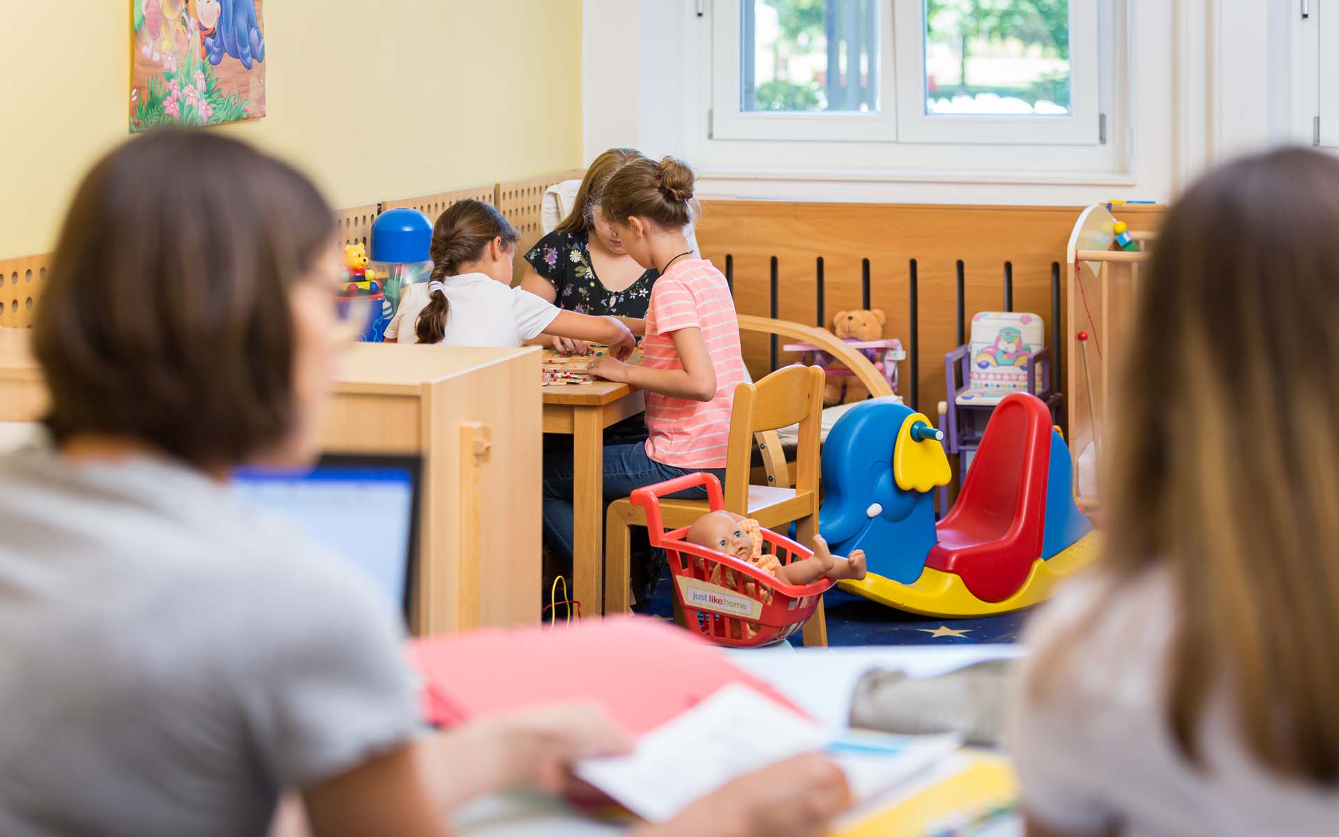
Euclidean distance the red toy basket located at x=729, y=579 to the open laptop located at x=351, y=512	4 ft
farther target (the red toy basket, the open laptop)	The red toy basket
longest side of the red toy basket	1 ft
